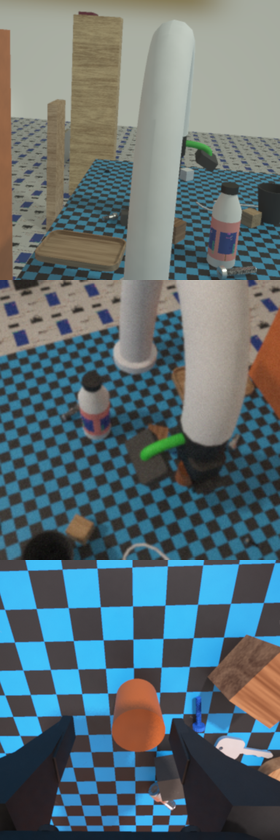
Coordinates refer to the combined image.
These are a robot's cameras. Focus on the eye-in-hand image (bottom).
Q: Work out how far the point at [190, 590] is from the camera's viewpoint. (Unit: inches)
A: ~4.7 in
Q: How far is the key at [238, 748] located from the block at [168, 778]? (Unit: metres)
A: ~0.069 m
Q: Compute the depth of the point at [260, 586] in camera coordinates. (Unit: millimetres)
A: ~120 mm
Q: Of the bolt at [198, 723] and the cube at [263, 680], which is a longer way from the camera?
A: The bolt
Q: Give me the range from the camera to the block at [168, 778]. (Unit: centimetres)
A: ~16.2 cm
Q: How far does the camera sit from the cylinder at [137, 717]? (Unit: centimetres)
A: ~11.0 cm
